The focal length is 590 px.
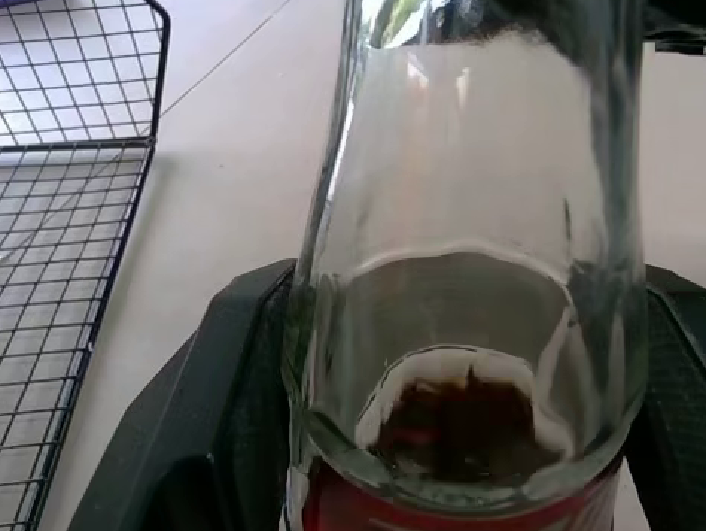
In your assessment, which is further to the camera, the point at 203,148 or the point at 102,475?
the point at 203,148

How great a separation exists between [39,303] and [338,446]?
0.206m

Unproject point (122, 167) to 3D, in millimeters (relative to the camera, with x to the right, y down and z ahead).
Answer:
(-118, -51, 310)

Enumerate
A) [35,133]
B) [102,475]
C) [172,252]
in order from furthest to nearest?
[35,133]
[172,252]
[102,475]

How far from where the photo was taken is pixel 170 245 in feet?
0.864

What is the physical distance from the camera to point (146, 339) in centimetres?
22.3

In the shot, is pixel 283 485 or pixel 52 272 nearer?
pixel 283 485

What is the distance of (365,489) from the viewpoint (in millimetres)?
66

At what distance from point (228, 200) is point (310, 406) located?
0.227 meters

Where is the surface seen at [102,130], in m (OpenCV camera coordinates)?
(-0.141, -0.076, 0.338)

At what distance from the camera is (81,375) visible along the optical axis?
0.210 meters

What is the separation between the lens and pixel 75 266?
254 millimetres

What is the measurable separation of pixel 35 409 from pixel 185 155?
0.160 metres

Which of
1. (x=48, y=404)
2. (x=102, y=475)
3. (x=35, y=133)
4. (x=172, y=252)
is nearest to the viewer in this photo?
(x=102, y=475)

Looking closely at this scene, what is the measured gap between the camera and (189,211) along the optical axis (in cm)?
28.2

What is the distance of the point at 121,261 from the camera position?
0.847ft

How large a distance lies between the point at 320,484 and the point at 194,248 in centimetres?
20.3

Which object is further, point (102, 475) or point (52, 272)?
point (52, 272)

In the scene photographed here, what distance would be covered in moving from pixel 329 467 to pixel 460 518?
16 mm

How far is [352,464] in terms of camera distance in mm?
68

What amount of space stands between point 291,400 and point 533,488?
0.030 metres

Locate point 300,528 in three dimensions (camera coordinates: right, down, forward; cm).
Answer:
(-0.7, 3.4, 7.8)

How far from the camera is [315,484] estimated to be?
2.83 inches
